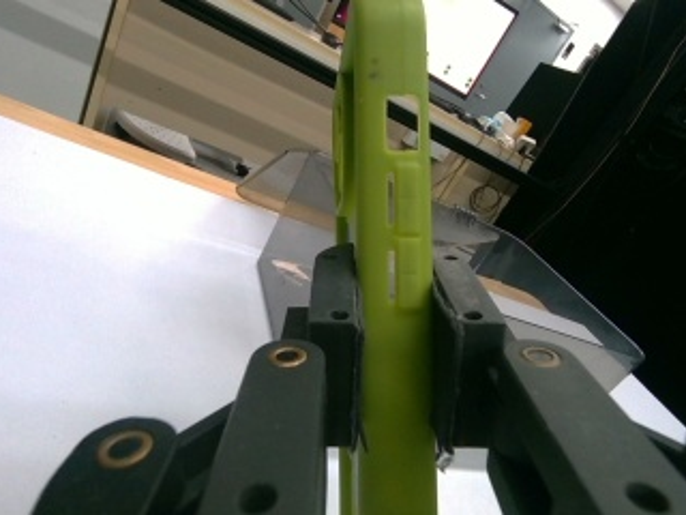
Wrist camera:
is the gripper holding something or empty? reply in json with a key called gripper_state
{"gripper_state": "holding something"}

Does the camera see point (534, 194) at a greater distance than the green phone case @ (389, 215)? Reply YES or NO.
YES

What's the range from the camera to point (114, 78)? [cm] Roughly is fine.
128 cm

Find how much deeper point (316, 224) is than point (466, 402) in this image. [cm] Roughly is fine.
20 cm

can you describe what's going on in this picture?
a dark two-jawed gripper is in the foreground, pinching a bright green object over a white tabletop with a wood-coloured edge. behind it there's a see-through grey plastic container, and further back a shelf or desk with some clutter on it. the right side is mostly covered by something black, and the whole view is tilted.

If you measured from the camera, would point (614, 198) or point (311, 320) be closer?
point (311, 320)

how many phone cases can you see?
just one

